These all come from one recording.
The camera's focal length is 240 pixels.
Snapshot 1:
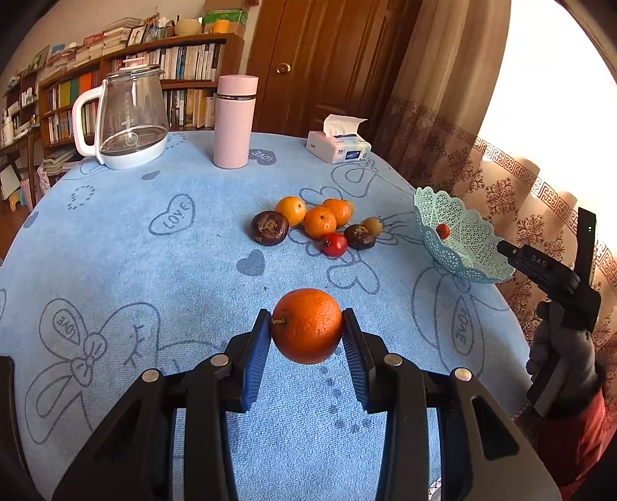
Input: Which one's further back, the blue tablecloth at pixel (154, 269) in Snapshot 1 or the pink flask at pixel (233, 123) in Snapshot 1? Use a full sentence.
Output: Between the pink flask at pixel (233, 123) in Snapshot 1 and the blue tablecloth at pixel (154, 269) in Snapshot 1, the one that lies farther from the camera is the pink flask.
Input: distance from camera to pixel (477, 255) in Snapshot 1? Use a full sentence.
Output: The camera is separated from pixel (477, 255) in Snapshot 1 by 35.3 cm.
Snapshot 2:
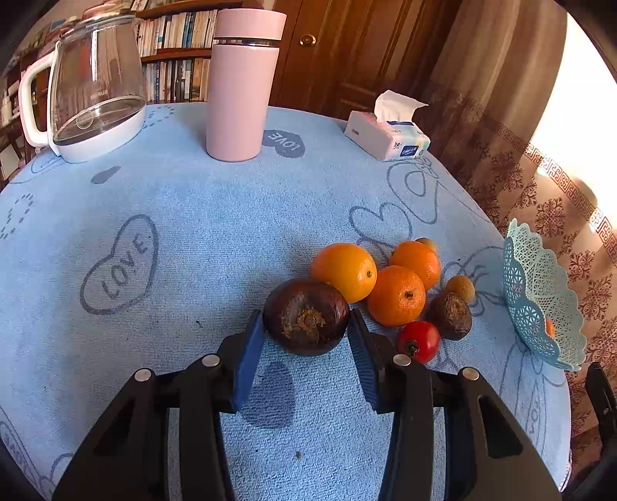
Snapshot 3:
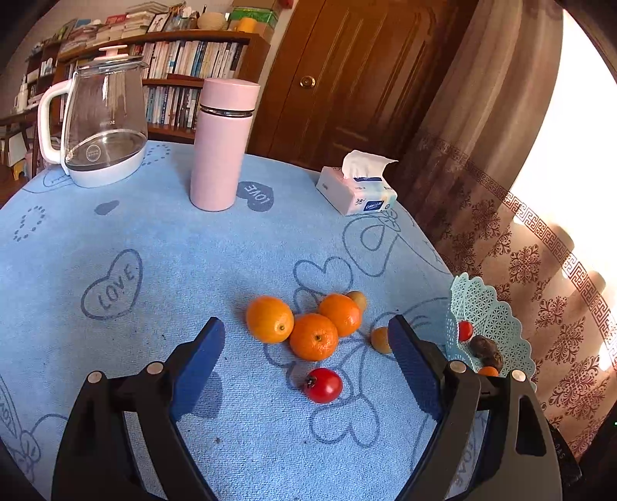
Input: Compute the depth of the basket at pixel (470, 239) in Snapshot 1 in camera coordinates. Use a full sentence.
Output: The distance between the lens and the basket at pixel (470, 239) in Snapshot 1 is 37.6 cm.
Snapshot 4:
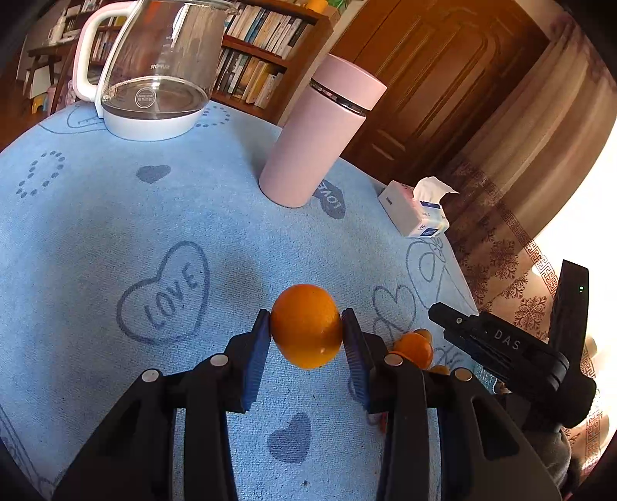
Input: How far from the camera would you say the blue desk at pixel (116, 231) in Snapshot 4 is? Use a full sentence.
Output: Measured from the camera, the blue desk at pixel (116, 231) in Snapshot 4 is 13.4 cm away.
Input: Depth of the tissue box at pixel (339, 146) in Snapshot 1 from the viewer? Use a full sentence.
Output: The photo places the tissue box at pixel (339, 146) in Snapshot 1 at a depth of 45.5 cm.
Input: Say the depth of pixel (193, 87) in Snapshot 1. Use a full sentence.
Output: Looking through the camera, pixel (193, 87) in Snapshot 1 is about 87.6 cm away.
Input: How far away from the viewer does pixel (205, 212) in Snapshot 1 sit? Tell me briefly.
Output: Pixel (205, 212) in Snapshot 1 sits 28.1 cm from the camera.
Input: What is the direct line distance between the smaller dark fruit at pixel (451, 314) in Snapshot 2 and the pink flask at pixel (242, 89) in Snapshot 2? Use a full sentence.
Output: A string stretched from the smaller dark fruit at pixel (451, 314) in Snapshot 2 to the pink flask at pixel (242, 89) in Snapshot 2 would measure 25.1 cm.
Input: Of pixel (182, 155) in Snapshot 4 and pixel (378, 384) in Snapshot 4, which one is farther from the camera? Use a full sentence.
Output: Depth comparison of pixel (378, 384) in Snapshot 4 and pixel (182, 155) in Snapshot 4: the farther is pixel (182, 155) in Snapshot 4.
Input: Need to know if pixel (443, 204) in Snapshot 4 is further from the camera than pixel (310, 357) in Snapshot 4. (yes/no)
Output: yes
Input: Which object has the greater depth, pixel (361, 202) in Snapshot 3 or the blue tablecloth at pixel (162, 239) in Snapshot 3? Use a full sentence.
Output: Checking pixel (361, 202) in Snapshot 3 against the blue tablecloth at pixel (162, 239) in Snapshot 3, the farther from the camera turns out to be pixel (361, 202) in Snapshot 3.
